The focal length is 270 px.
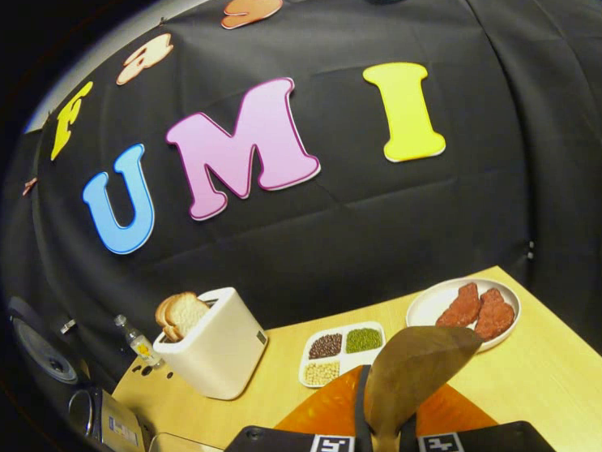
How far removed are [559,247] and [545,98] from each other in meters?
0.506

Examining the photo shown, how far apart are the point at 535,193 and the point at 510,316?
0.516 metres

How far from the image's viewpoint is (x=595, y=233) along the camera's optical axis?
0.335 metres

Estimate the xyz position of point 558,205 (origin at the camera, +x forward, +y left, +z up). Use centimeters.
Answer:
(44.8, -68.2, 9.0)

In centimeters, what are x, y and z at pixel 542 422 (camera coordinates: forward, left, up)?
(10.4, -23.9, -24.9)

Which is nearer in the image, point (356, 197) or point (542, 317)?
point (542, 317)

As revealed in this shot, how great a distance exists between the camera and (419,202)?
1.929ft

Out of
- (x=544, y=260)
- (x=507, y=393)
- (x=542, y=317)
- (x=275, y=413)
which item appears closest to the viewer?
(x=507, y=393)

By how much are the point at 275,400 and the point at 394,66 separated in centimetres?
86.5

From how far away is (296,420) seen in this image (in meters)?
0.074

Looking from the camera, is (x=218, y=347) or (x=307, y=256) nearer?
(x=218, y=347)

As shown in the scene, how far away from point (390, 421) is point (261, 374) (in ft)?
1.531

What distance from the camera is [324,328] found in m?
0.518

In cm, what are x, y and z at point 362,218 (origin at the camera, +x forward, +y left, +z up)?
(61.0, -14.6, 2.0)

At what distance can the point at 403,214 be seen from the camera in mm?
598

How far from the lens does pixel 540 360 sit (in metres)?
0.186

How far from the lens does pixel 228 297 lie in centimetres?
49.0

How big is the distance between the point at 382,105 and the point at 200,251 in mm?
620

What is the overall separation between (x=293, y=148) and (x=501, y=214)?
0.595 m

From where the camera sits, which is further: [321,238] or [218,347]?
[321,238]

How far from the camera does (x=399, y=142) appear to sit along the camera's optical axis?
565mm

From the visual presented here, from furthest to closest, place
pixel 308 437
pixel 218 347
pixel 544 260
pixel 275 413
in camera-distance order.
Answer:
pixel 544 260 → pixel 218 347 → pixel 275 413 → pixel 308 437

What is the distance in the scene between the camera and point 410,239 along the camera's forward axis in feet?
1.997
